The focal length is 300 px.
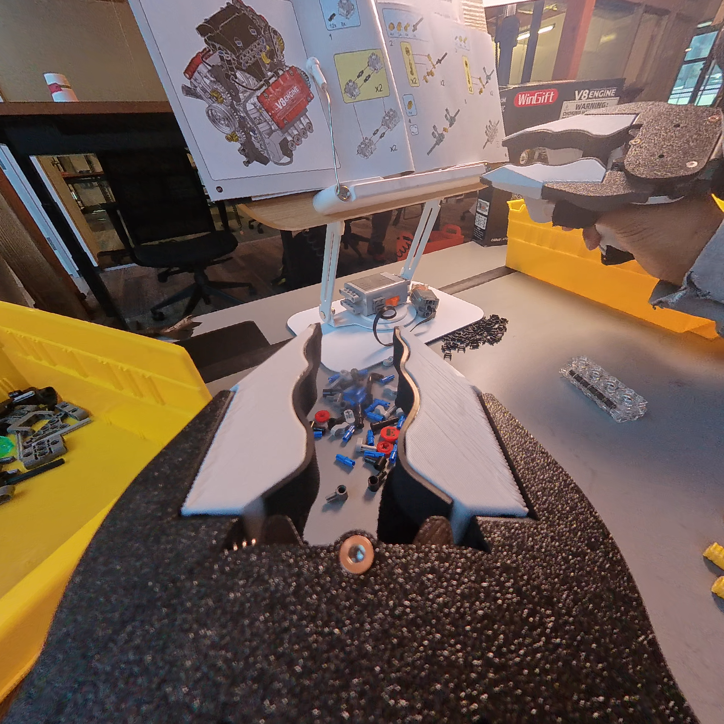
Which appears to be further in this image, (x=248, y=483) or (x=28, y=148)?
(x=28, y=148)

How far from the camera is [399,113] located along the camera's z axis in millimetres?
255

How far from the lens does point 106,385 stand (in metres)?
0.235

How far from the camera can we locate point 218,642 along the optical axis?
0.042m

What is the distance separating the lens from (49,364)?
26.4 centimetres

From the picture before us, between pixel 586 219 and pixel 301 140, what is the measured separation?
0.247 meters

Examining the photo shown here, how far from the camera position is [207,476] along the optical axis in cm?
6.9

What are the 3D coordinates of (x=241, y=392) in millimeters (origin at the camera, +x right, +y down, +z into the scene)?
(-37, 9, 94)

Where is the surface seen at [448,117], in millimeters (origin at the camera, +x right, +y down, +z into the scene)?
(83, -234, 290)

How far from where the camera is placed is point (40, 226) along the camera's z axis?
8.445 feet

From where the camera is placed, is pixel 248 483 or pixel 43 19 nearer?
pixel 248 483

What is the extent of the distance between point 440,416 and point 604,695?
0.182 ft

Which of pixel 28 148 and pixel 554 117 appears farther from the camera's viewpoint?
pixel 28 148

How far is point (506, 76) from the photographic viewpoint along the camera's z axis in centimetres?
56.6

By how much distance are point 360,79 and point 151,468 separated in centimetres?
30.1

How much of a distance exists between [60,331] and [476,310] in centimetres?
41.6

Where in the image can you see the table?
[586, 490]

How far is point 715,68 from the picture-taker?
11.838 ft
